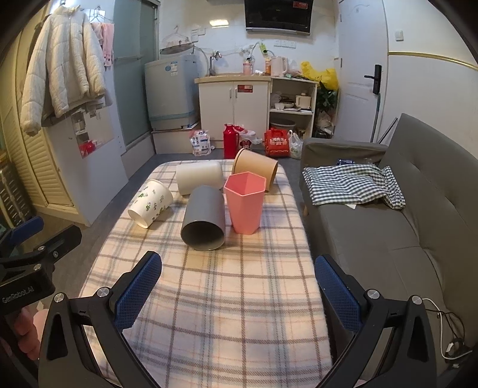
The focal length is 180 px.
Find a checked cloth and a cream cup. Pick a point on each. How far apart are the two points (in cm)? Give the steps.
Checked cloth: pixel (352, 185), depth: about 74.5 cm
Cream cup: pixel (199, 178), depth: about 39.2 cm
Difference across the image: about 62.0 cm
Depth difference = 74.5 - 39.2 = 35.3 cm
Straight-line distance = sqrt(difference across the image^2 + depth difference^2) = sqrt(62.0^2 + 35.3^2) = 71.3 cm
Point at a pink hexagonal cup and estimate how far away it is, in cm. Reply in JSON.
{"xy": [245, 206], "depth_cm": 27.9}
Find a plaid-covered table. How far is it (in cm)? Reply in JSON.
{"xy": [233, 298], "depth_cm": 23.1}
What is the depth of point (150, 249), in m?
0.296
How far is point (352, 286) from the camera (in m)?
0.068
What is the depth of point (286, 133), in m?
1.705
